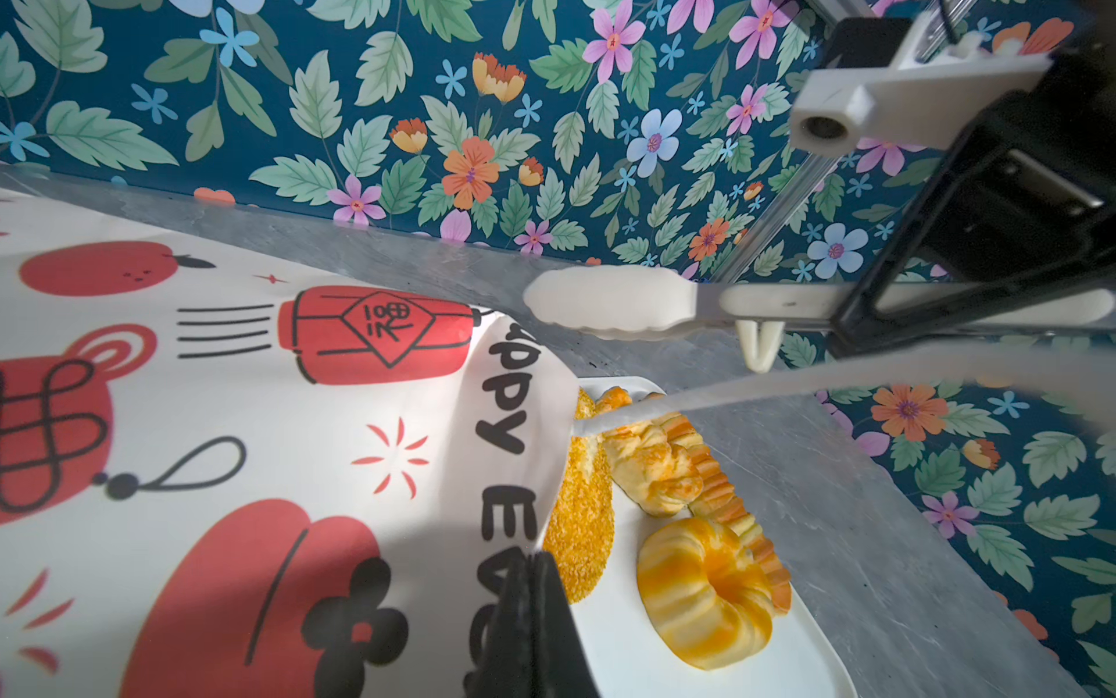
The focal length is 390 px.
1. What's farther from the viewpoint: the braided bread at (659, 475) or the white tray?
the braided bread
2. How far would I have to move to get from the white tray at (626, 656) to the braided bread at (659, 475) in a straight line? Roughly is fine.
121 millimetres
